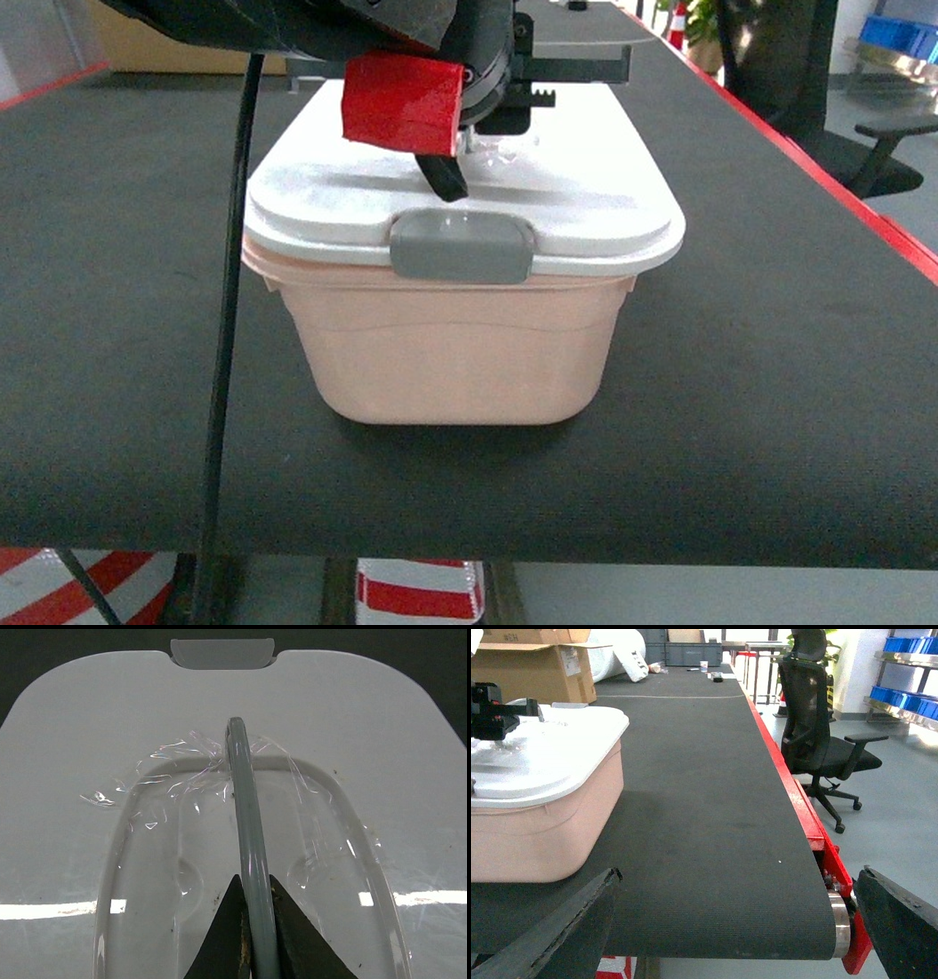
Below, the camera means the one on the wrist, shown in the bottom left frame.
Give me the range from the camera to the grey lid handle seen at [242, 802]. Answer in meters.
About 0.095 m.
Based on this photo, what's the distance between the grey lid handle seen at [242, 802] and point [239, 730]? Answer in meters.
That's roughly 0.023 m.
How far off is point [420, 820] from point [134, 901]? Answer in meters.
approx 0.115 m
What distance separates point [239, 730] from the camera? Answer in meters.
Roughly 0.105 m from the viewpoint.
